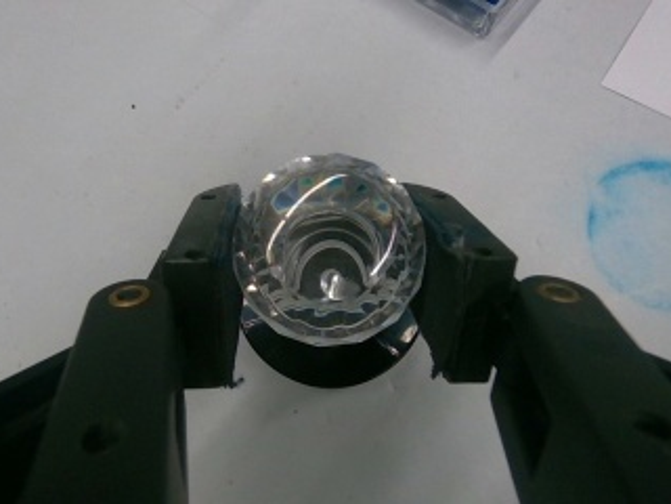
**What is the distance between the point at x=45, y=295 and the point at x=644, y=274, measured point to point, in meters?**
It's about 0.192 m.

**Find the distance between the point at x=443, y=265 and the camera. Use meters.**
Roughly 0.090 m from the viewpoint.

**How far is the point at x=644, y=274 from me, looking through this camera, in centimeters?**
It's about 14.8 cm away.

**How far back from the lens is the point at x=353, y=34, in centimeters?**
About 17.0 cm.

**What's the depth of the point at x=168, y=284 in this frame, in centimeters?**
7.8 cm.

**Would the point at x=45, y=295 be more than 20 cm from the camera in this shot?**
No.

